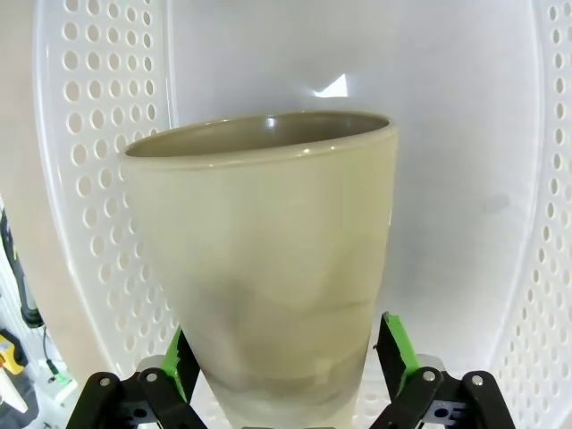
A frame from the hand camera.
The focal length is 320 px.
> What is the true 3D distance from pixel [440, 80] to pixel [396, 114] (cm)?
2.7 centimeters
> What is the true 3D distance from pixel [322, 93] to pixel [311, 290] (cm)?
9.6 centimeters
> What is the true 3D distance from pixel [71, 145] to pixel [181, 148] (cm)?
4.2 centimeters
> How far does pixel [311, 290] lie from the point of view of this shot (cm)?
7.9 centimeters
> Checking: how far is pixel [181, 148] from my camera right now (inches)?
4.1 inches
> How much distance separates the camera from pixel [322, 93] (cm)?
13.7 centimeters
